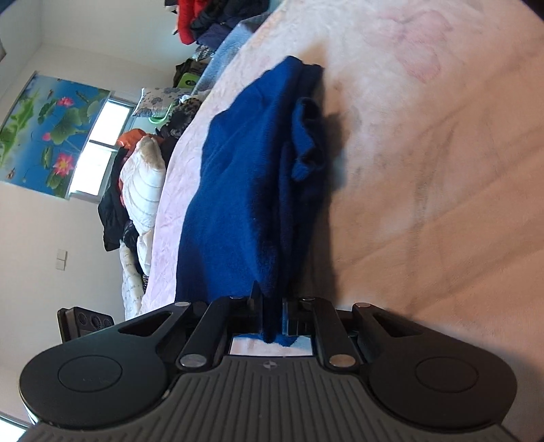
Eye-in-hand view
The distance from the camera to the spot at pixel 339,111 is 16.3 centimetres.
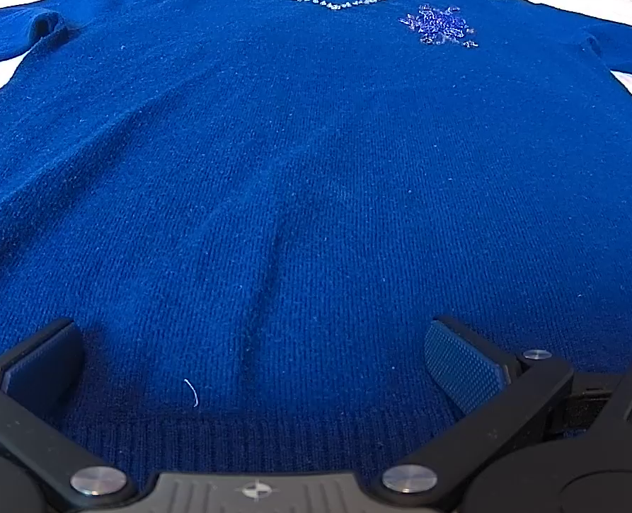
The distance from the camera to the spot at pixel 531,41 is 37.6 centimetres.
